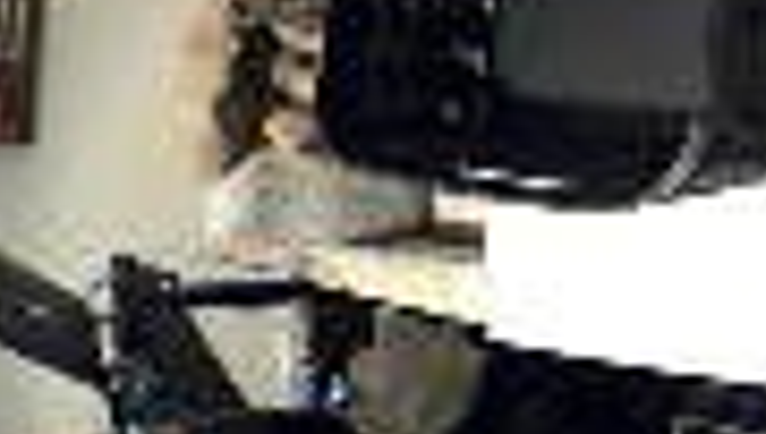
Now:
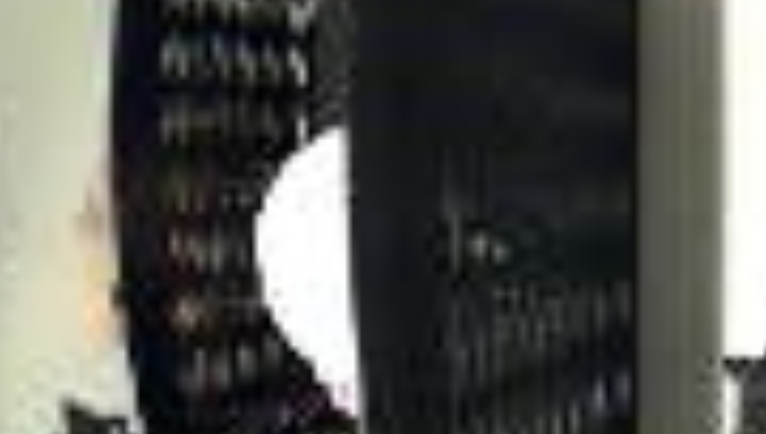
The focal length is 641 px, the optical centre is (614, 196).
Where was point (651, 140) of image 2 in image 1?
out of view
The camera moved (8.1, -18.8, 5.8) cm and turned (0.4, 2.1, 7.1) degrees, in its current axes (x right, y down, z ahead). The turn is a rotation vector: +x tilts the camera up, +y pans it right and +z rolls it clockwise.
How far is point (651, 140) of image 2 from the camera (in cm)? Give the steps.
Match in image 1: out of view, so can't triangulate
Estimated depth ≈ 26.2 cm
